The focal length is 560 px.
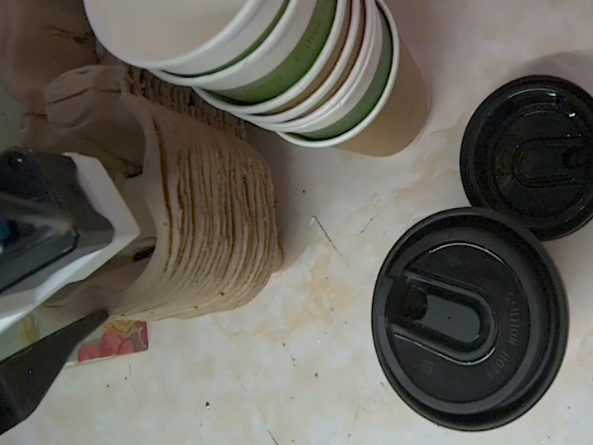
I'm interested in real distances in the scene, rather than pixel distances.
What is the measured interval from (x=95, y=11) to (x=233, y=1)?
57mm

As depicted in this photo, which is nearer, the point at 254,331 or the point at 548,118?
the point at 548,118

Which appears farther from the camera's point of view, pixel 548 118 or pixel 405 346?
pixel 548 118

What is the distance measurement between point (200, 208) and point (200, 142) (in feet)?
0.124

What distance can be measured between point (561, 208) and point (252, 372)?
244mm

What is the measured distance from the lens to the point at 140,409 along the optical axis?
0.471 meters

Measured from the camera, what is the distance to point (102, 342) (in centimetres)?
44.4

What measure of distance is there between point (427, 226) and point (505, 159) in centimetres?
10.6

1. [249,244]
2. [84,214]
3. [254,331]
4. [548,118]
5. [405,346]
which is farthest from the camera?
[254,331]

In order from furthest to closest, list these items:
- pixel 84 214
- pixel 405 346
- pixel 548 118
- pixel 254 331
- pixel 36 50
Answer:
pixel 254 331, pixel 36 50, pixel 548 118, pixel 405 346, pixel 84 214

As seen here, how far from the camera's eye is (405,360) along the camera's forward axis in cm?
23.5

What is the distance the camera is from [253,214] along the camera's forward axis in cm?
35.8

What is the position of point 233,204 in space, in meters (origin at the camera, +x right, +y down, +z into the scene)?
(-0.031, -0.010, 0.344)

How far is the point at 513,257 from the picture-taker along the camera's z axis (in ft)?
0.713

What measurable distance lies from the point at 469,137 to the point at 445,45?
0.275ft

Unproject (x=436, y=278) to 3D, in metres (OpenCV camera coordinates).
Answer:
(0.059, 0.022, 0.230)

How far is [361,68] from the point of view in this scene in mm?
264

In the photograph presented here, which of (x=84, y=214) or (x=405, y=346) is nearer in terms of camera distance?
(x=84, y=214)

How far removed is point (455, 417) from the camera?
0.231m

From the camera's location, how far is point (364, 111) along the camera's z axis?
0.292 metres

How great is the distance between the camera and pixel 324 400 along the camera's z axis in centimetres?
39.1

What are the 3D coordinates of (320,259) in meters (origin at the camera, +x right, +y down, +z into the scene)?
(0.020, 0.024, 0.405)
